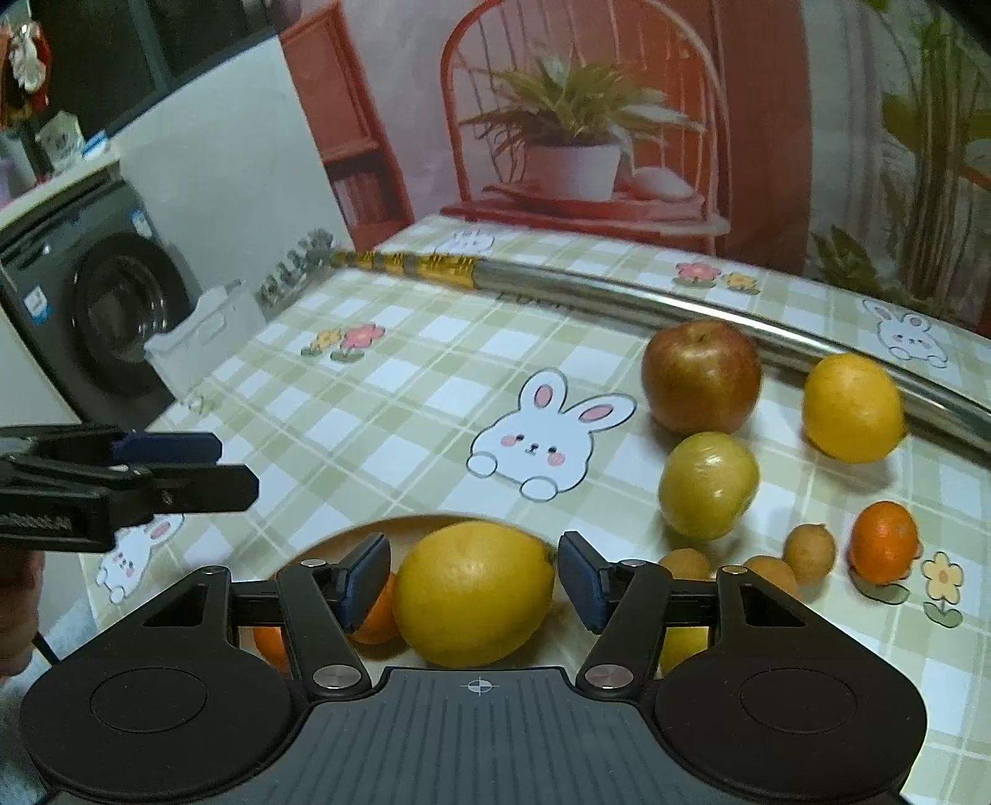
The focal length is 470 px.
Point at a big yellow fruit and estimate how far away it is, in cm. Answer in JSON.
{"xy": [472, 591], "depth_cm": 13.1}
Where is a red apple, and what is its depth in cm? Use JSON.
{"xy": [700, 370], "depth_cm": 20.2}
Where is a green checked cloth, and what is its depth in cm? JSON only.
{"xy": [359, 404], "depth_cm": 32.8}
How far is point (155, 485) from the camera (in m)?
0.129
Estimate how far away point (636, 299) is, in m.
0.303
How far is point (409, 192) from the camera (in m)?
0.741
